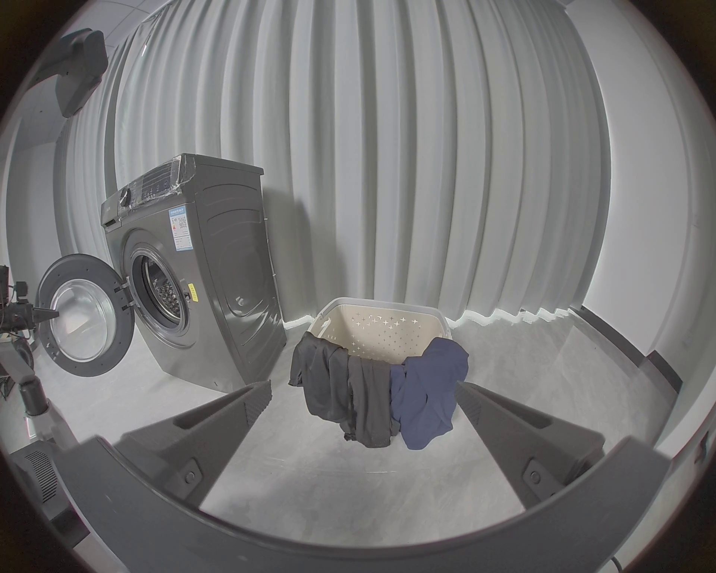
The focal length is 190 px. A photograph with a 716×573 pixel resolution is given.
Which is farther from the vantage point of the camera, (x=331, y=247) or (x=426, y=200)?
(x=331, y=247)

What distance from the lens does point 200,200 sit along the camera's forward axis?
387mm

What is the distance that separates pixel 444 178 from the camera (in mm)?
795

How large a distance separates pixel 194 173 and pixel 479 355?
129.2cm

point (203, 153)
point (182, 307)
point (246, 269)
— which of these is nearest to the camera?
point (182, 307)

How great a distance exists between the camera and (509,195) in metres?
0.809

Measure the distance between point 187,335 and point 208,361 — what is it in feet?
0.382

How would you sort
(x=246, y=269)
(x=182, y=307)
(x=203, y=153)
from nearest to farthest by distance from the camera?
(x=182, y=307) < (x=246, y=269) < (x=203, y=153)

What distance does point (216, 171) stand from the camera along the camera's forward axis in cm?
42.2

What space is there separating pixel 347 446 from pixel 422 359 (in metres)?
0.406

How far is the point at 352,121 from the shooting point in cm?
70.4

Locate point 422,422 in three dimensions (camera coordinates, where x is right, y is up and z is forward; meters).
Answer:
(0.165, -0.351, 0.425)

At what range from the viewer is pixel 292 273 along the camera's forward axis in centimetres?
103.1

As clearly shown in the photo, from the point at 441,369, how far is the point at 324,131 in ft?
3.379

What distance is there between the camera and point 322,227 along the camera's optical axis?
36.55 inches

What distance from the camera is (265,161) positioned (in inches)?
29.84

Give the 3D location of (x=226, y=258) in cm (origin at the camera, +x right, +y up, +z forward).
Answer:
(-39.9, 8.4, 51.6)

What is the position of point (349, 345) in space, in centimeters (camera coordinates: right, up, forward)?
(-3.5, -23.6, 75.9)

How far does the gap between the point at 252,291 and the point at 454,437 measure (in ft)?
2.876

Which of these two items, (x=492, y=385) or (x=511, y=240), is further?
(x=511, y=240)

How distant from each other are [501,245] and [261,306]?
1246mm

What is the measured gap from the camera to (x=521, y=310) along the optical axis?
113.3 cm

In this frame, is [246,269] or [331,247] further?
[331,247]
